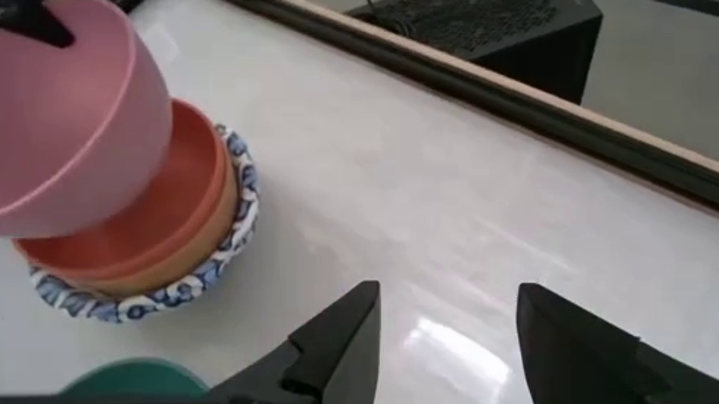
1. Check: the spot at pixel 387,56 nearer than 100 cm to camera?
Yes.
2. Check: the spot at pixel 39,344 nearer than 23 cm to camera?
No.
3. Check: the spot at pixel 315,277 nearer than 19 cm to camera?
No.
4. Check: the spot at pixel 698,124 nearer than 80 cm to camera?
No.
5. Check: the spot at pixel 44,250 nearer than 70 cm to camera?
Yes.
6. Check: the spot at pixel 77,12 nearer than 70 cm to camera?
Yes.
